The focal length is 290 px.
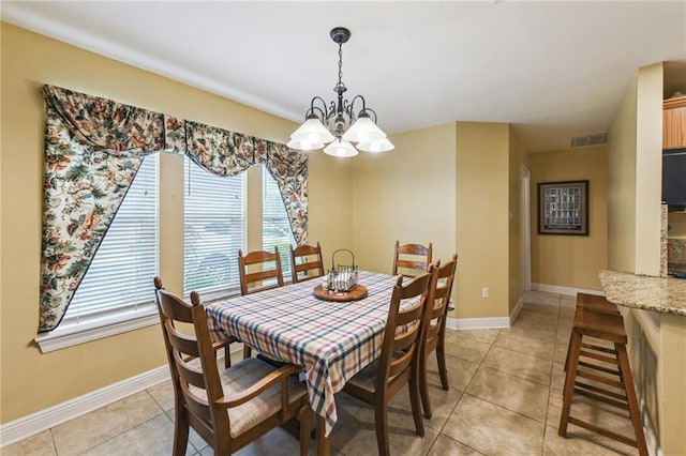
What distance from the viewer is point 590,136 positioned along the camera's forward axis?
152 inches

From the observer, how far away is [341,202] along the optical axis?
13.4ft

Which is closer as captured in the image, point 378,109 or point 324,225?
point 378,109

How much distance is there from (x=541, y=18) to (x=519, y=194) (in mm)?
2824

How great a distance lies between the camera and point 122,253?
218cm

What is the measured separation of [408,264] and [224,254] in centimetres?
179

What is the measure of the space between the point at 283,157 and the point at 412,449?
273 cm

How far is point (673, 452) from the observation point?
4.60 ft

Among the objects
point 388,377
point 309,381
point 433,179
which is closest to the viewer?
point 309,381

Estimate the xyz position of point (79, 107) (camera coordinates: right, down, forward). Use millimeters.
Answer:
(-1688, -773, 1876)

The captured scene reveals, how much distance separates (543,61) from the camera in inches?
82.5

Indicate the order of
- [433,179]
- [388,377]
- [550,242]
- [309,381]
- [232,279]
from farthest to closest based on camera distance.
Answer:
[550,242], [433,179], [232,279], [388,377], [309,381]

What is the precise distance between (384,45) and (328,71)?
0.50 meters

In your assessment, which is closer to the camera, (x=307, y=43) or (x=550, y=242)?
(x=307, y=43)

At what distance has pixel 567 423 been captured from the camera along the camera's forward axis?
174cm

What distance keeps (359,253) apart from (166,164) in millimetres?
2651

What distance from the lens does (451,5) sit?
1.56m

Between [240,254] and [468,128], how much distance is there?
284cm

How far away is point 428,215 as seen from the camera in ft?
11.9

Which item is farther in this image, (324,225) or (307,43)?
(324,225)

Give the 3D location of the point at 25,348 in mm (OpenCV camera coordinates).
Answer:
(-1921, 729, 1768)

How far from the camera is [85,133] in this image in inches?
74.5

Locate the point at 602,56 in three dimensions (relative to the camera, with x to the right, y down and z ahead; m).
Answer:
(1.79, -1.19, 2.02)
